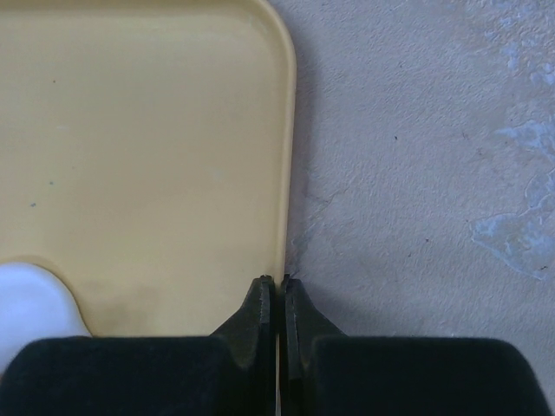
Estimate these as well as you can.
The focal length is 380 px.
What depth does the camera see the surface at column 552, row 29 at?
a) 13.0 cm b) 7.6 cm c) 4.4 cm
a) 13.0 cm
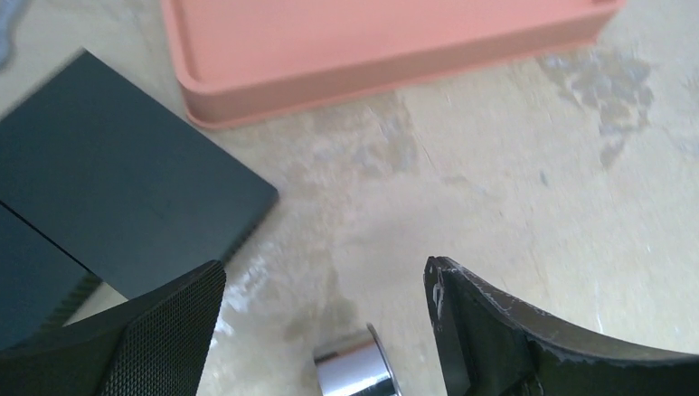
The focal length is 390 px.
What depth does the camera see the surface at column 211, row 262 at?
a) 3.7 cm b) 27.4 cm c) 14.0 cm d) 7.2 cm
c) 14.0 cm
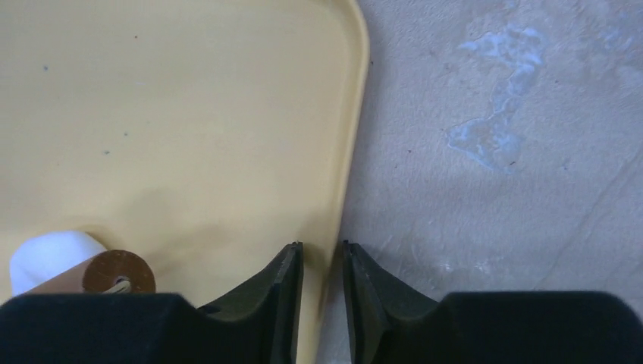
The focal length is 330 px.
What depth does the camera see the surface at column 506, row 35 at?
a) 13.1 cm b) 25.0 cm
a) 13.1 cm
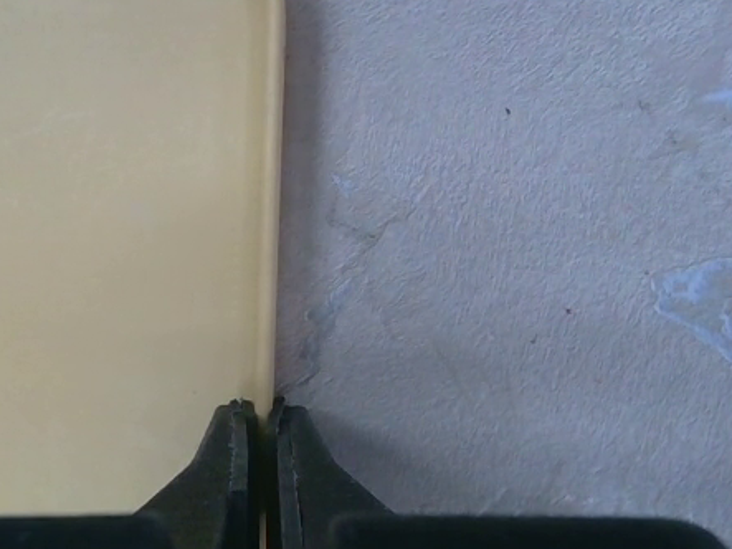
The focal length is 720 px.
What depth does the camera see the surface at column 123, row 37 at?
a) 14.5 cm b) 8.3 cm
a) 14.5 cm
